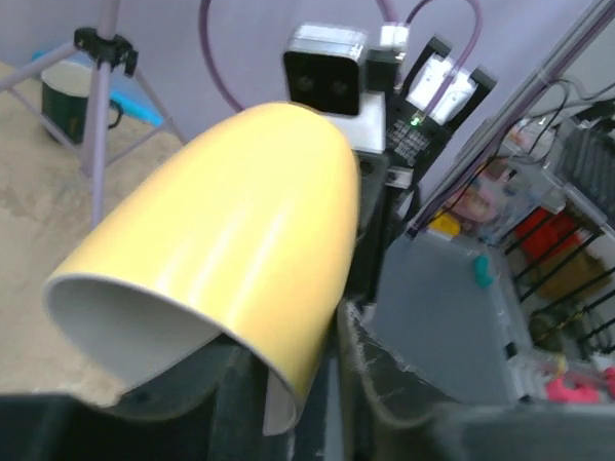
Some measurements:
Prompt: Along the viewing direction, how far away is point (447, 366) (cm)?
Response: Depth: 79.0 cm.

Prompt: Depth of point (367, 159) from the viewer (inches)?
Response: Estimated at 8.9 in.

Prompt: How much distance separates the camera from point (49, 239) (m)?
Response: I'd say 0.619 m.

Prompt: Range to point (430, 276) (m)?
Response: 0.936 m or so.

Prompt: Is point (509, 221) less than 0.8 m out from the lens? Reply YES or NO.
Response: NO.

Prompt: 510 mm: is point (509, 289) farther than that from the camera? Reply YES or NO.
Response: YES.

